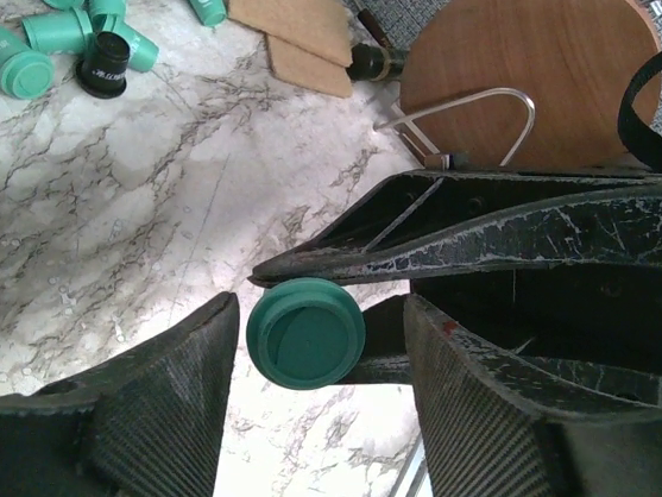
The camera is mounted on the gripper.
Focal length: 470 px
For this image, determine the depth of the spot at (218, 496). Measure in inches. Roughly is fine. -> Its depth is about 12in.
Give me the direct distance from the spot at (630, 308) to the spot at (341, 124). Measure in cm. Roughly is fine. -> 41cm
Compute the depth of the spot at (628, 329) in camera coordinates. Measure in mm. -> Looks like 146mm.
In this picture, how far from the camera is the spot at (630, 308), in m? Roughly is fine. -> Roughly 0.14m.
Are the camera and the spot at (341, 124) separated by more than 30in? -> no
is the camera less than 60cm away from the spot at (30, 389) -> yes
